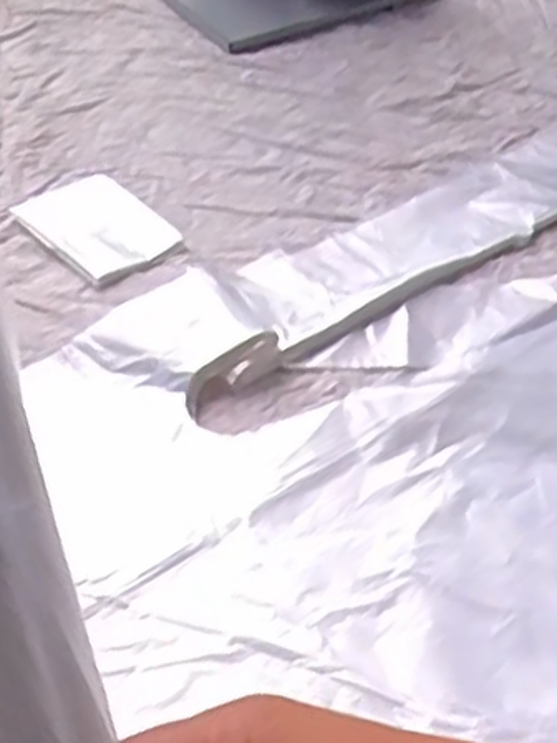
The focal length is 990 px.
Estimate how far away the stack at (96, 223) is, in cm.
58.2
